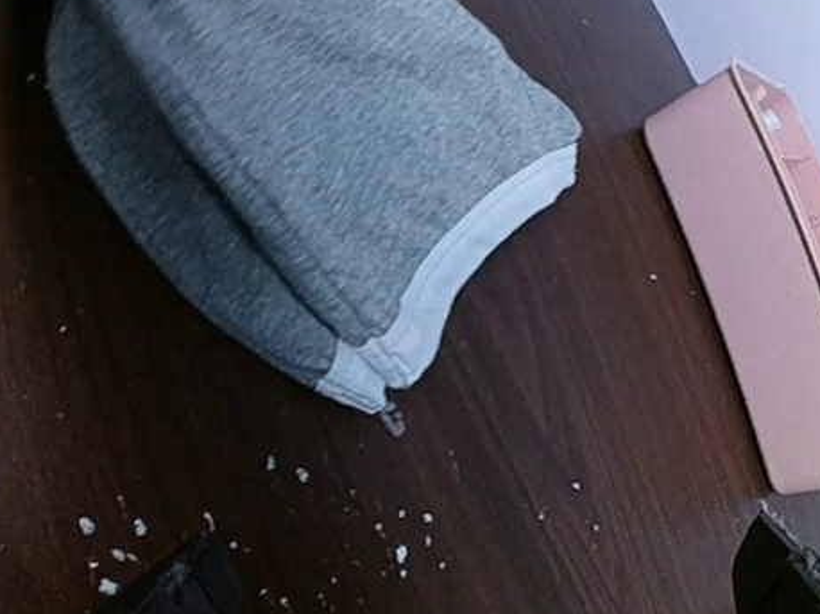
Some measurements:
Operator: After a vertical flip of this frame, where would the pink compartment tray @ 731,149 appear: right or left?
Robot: right
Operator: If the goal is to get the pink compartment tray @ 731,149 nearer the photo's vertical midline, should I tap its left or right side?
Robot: right
